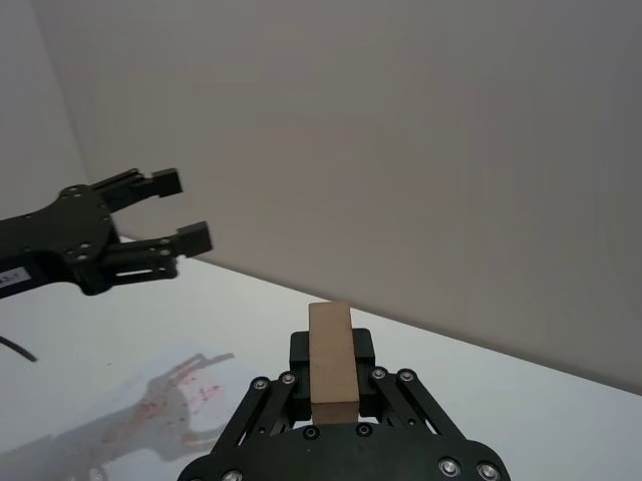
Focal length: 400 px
<question>Tell me the distance between the camera and the spot at 579,344.</question>
<answer>~14.0 inches.</answer>
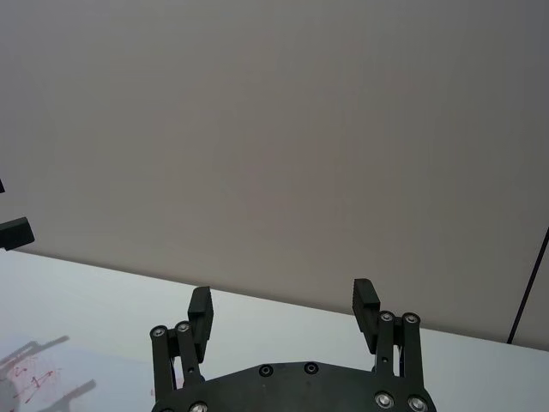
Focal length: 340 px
<question>Tell me the distance between the camera and the spot at 340,215.</question>
<answer>~15.4 inches.</answer>
